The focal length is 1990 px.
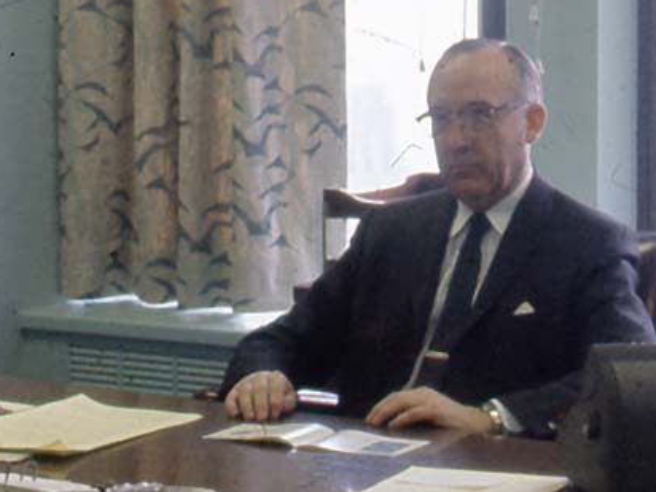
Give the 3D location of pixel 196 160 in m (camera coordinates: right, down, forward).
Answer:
(-0.28, -0.18, 4.21)

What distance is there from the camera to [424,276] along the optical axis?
10.7 ft

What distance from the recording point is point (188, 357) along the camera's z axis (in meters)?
4.26

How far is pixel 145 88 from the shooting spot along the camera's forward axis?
423 cm

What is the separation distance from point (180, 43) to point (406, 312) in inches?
46.5

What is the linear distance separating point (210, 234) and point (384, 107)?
50 cm

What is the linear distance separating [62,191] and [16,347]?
1.18ft

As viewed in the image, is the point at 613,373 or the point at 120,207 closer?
the point at 613,373

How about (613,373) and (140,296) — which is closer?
(613,373)

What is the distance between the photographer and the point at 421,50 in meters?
4.33

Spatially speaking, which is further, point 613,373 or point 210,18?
point 210,18

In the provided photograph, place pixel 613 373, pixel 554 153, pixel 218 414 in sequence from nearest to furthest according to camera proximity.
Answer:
1. pixel 613 373
2. pixel 218 414
3. pixel 554 153

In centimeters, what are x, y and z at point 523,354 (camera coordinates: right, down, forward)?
(31, 17, 313)

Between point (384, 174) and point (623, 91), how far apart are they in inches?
23.3

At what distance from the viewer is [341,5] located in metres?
4.14

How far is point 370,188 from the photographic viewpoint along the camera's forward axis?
14.7ft

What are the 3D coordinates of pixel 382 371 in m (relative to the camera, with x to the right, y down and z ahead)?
(0.09, 0.20, 3.25)

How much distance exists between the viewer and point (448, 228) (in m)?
3.28

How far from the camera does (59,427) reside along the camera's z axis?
8.37 feet

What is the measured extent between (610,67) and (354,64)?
0.62 m

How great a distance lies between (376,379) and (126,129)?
4.33ft

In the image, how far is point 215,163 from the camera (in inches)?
166

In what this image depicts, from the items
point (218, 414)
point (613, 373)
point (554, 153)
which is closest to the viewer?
point (613, 373)
